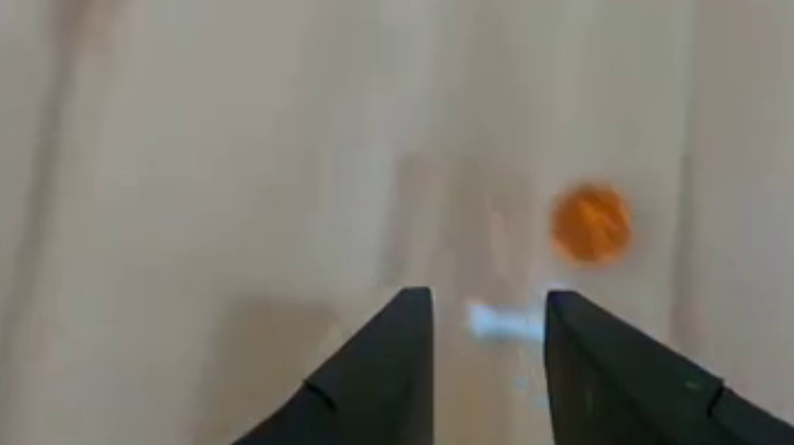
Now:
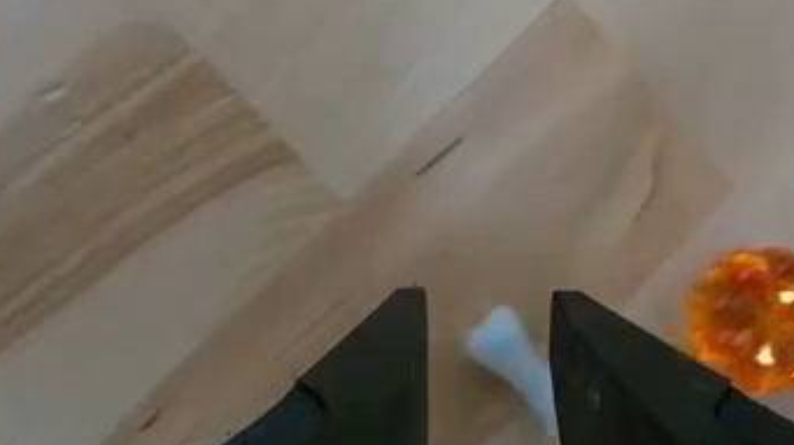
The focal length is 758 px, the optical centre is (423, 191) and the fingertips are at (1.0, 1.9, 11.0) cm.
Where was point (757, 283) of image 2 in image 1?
[576, 208]
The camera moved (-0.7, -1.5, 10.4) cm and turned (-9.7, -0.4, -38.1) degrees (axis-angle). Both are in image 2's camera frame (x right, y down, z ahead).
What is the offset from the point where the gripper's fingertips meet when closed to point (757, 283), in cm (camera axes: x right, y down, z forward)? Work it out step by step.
In image 1: (576, 208)
Lens distortion: small
Corrected for the turn = (576, 208) rotated by (9.7, 0.4, 38.1) degrees = (579, 181)
Disparity in x = 579 − 757 = -178 px
Pixels from centre = 579 − 423 = 156 px
Depth = (focal length × move right − pixels from centre × move ahead) / disparity = (758 × (-0.7) − 156 × 10.4) / (-178) = (-530.6 − 1622.4) / (-178) = -2153 / (-178) = 12.1 cm
Right of the camera = (x − centre x) × depth / focal length = (757 − 423) × 12.1 / 758 = 5.3 cm
Down from the camera = (y − centre y) × depth / focal length = (283 − 191) × 12.1 / 758 = 1.5 cm
From the fingertips = (right, down, depth) − fingertips = (5.3, 1.5, 12.1) − (1.0, 1.9, 11.0) = (4.3, -0.4, 1.1) cm
Would the fingertips close on that exact spot? maybe
